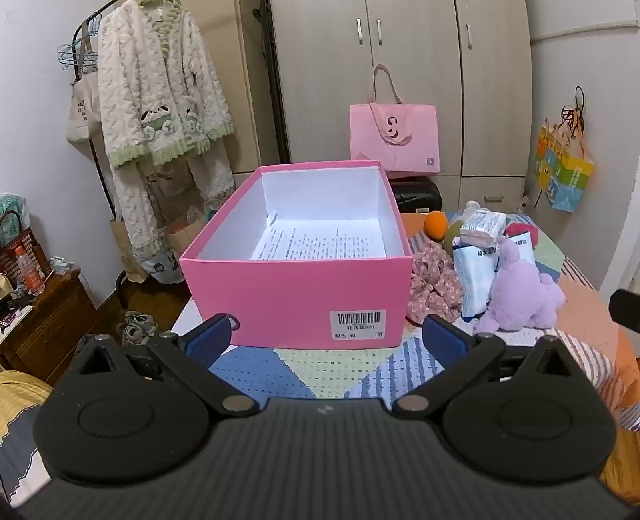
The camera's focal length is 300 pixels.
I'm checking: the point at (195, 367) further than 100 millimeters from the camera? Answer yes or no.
no

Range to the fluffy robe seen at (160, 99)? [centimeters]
Depth: 79.6 centimeters.

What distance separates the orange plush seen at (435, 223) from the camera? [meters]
I'd estimate 0.446 meters.

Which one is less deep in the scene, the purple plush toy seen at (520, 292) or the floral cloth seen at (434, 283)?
Looks like the purple plush toy.

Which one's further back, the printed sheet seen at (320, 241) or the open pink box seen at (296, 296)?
The printed sheet, it's more distant.

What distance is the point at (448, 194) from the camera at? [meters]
Depth: 1.188 meters.

